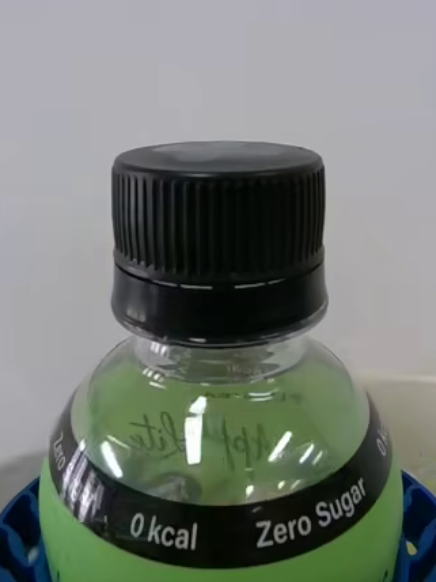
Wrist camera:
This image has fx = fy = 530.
How far is pixel column 310, row 12 from me, looking through this camera in mm? Tell me briefly.
390 mm or so.
How far is pixel column 398, row 389 from where the picture was taken in mm? Tell me briefly.
Roughly 426 mm from the viewpoint.
Tell me which of pixel column 295, row 18 and pixel column 18, row 260 sits nearer to the lens. Tell me briefly.
Pixel column 295, row 18 is nearer.
Tell me if pixel column 264, row 34 is nearer to the camera than 900 mm. Yes or no?
yes
What's the range from the camera to pixel column 333, row 201 in mm? Tell me briefly.
Depth: 414 mm.
